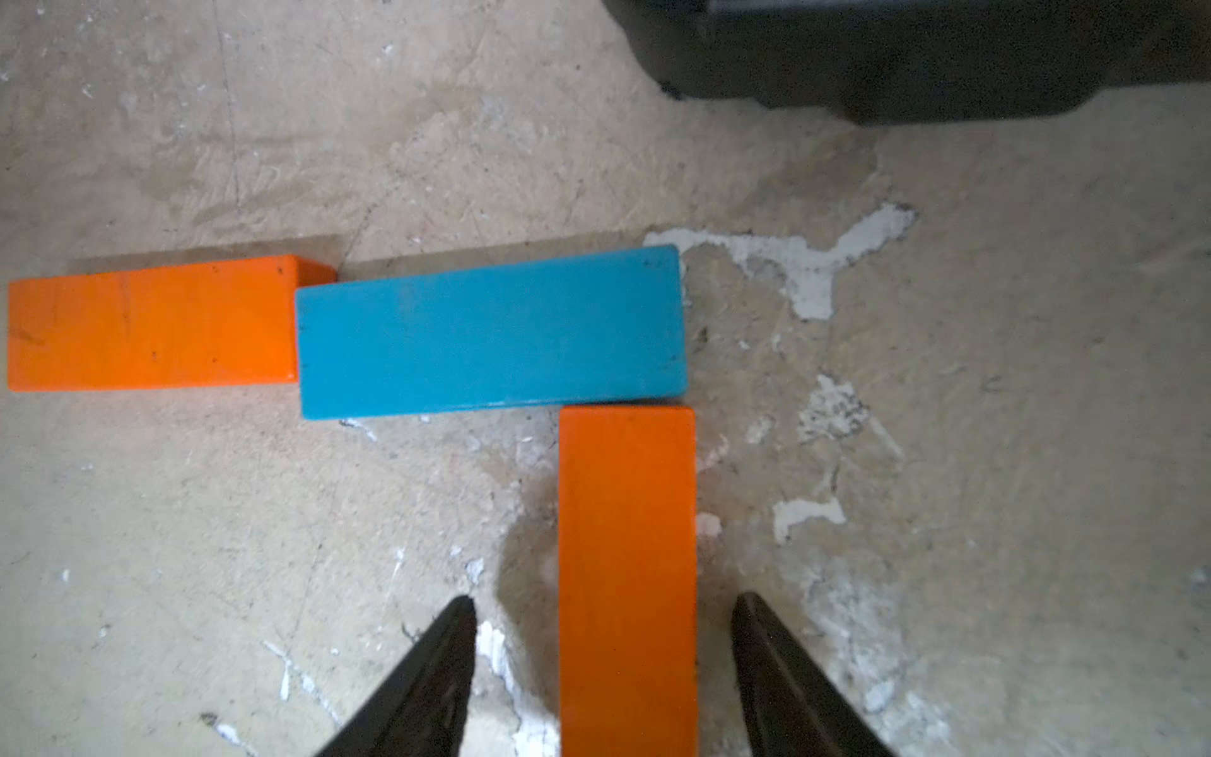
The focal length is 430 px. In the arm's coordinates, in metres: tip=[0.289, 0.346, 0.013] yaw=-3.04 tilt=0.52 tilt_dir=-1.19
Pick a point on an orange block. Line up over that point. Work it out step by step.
Orange block: at (628, 561)
Where the gripper would land: (604, 620)
Gap right in the picture ≈ 0.006 m
Gap up in the picture ≈ 0.016 m
Picture right, in the arm's axes = (cos(yaw), sin(yaw)) = (cos(-3.04), sin(-3.04)) = (-0.995, -0.101)
Picture up, in the arm's axes = (-sin(yaw), cos(yaw)) = (0.101, -0.995)
Move = gap right · picture right + gap up · picture up = 0.006 · (-0.995, -0.101) + 0.016 · (0.101, -0.995) = (-0.004, -0.017) m
Goal = tip + move = (0.289, 0.346) + (-0.004, -0.017) = (0.285, 0.329) m
Distance to move = √((-0.004)² + (-0.017)²) = 0.017 m
Lined up before the move (within 0.02 m)? 0.017 < 0.02, so yes
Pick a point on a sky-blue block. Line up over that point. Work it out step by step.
Sky-blue block: at (569, 329)
Where the gripper would land: (604, 620)
Gap right in the picture ≈ -0.007 m
Gap up in the picture ≈ 0.060 m
Picture right, in the arm's axes = (cos(yaw), sin(yaw)) = (cos(-3.04), sin(-3.04)) = (-0.995, -0.101)
Picture up, in the arm's axes = (-sin(yaw), cos(yaw)) = (0.101, -0.995)
Move = gap right · picture right + gap up · picture up = -0.007 · (-0.995, -0.101) + 0.060 · (0.101, -0.995) = (0.013, -0.059) m
Goal = tip + move = (0.289, 0.346) + (0.013, -0.059) = (0.302, 0.287) m
Distance to move = √(0.013² + (-0.059)²) = 0.060 m
Lined up before the move (within 0.02 m)? 0.060 ≥ 0.02, so no
